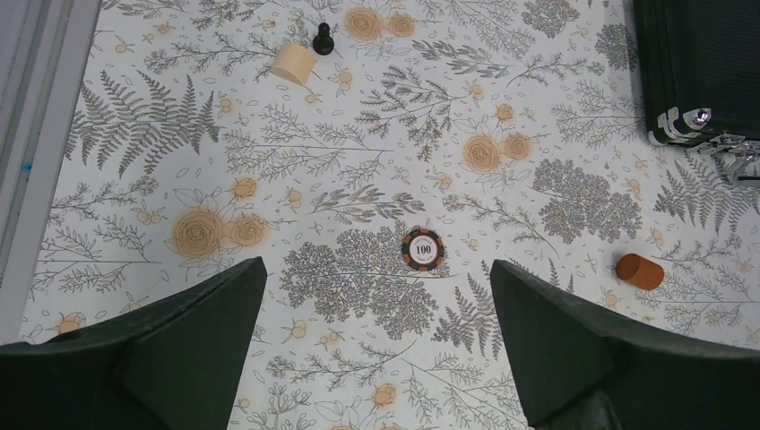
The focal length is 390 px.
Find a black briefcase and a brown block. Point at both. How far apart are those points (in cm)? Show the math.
Black briefcase: at (708, 63), depth ≈ 38.2 cm
Brown block: at (639, 271), depth ≈ 36.8 cm
Gap in the image plane ≈ 22.2 cm
Depth gap = 38.2 − 36.8 = 1.4 cm
Total distance = √(gap in the image plane² + depth gap²) = √(22.2² + 1.4²) = 22.2 cm
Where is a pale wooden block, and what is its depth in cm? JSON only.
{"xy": [292, 63], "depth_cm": 36.3}
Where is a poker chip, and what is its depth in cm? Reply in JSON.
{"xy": [423, 250], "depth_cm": 36.0}
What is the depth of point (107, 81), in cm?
34.2
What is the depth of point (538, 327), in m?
0.104
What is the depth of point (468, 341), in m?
0.354
